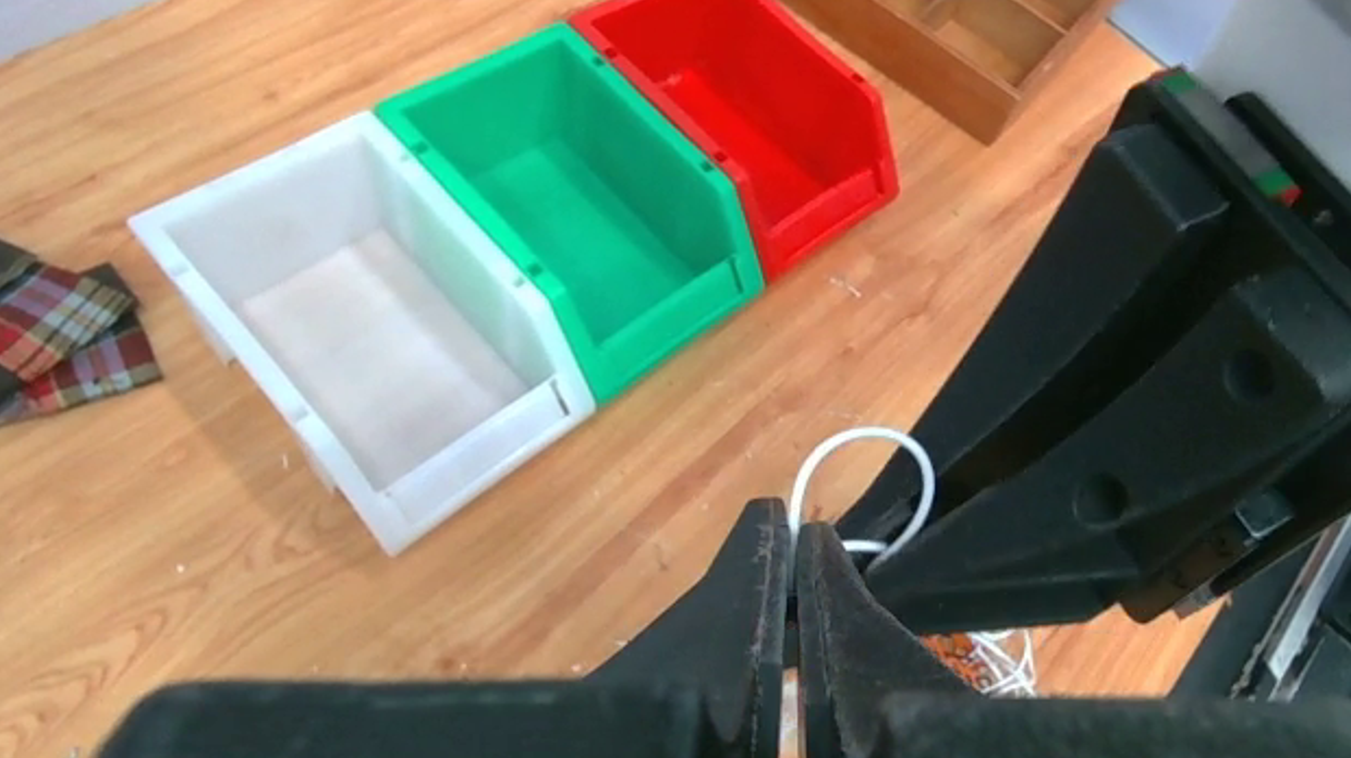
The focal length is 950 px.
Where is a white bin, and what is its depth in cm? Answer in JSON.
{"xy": [384, 325], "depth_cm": 49.7}
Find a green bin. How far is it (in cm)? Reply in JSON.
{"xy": [585, 184], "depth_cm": 56.8}
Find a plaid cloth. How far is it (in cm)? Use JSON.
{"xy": [1, 338], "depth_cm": 43.5}
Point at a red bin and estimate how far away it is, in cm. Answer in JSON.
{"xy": [737, 75], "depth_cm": 61.0}
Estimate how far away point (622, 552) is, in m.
0.475
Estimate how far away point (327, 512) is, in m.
0.450
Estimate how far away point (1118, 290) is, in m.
0.146
